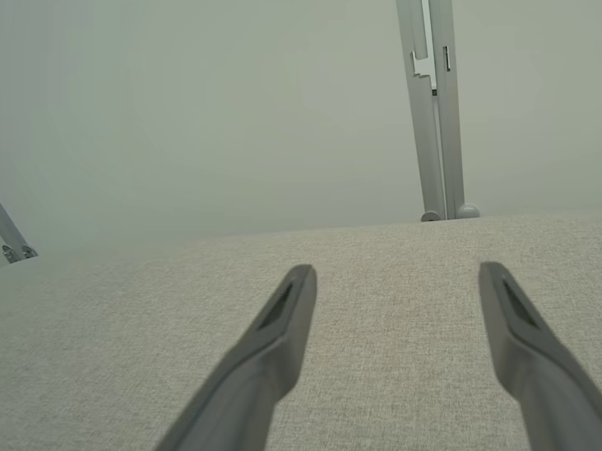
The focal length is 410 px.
Estimate how far the spot at pixel [433, 278] lies from the spot at pixel [83, 214] in the physical scene. Give it in inches. roughly 36.4 inches
Which one is more in the foreground, the spot at pixel [247, 227] or the spot at pixel [200, 62]? the spot at pixel [200, 62]
Hey, which is nearer the camera, the spot at pixel [433, 278] or the spot at pixel [442, 379]? the spot at pixel [442, 379]
Could you figure out which of the spot at pixel [83, 214] and the spot at pixel [318, 192] is farther away? the spot at pixel [83, 214]
